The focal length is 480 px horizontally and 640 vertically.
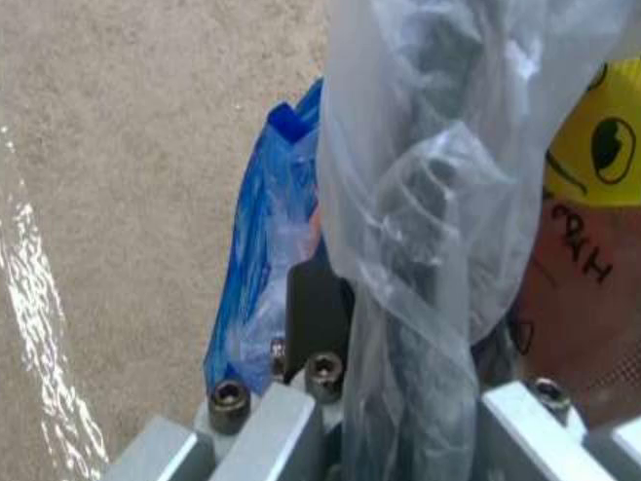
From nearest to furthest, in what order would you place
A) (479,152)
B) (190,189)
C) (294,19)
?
(479,152) → (190,189) → (294,19)

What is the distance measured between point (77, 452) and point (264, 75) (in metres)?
0.348

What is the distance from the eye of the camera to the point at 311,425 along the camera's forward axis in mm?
84

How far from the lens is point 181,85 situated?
0.516 m

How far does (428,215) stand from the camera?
0.080 meters

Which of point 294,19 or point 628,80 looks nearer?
point 628,80

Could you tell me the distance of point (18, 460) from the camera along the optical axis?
38.9cm

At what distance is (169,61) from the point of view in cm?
51.8

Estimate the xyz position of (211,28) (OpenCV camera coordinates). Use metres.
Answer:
(-0.124, -0.182, 0.544)

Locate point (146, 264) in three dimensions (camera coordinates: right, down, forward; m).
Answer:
(-0.169, 0.017, 0.459)

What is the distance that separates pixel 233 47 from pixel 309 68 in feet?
0.297

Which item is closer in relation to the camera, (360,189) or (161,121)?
(360,189)

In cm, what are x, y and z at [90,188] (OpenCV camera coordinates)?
(-22.6, -3.8, 46.1)

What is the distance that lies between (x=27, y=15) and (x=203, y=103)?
18.9 centimetres

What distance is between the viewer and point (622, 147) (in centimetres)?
18.3

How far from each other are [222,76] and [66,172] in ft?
0.591

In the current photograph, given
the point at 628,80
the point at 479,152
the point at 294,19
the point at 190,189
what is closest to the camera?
the point at 479,152

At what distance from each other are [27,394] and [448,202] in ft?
1.436

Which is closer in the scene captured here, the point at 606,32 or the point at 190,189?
the point at 606,32

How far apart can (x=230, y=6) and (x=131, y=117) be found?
6.24 inches

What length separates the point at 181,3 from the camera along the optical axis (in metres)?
0.542

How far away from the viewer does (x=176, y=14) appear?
0.536 metres

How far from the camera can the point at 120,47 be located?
0.506m
